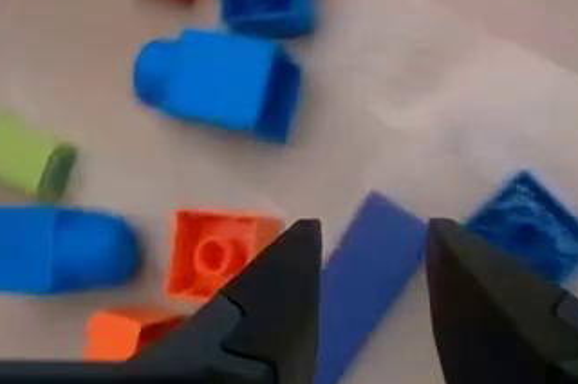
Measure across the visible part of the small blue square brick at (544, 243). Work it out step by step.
Physical size ≈ 3.1 cm
Opposite edges: (494, 196), (577, 273)
Size in pixels = sqrt((577 - 494)^2 + (273 - 196)^2) = 113 px
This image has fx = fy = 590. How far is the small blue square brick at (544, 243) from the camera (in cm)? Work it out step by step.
Depth = focal length * physical size / size in pixels = 590 * 3.1 / 113 = 16.2 cm
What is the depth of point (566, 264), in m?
0.168
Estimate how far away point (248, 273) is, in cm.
8.1
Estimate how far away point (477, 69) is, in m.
0.207
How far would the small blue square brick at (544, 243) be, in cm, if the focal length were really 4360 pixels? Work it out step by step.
Depth = focal length * physical size / size in pixels = 4360 * 3.1 / 113 = 119.6 cm
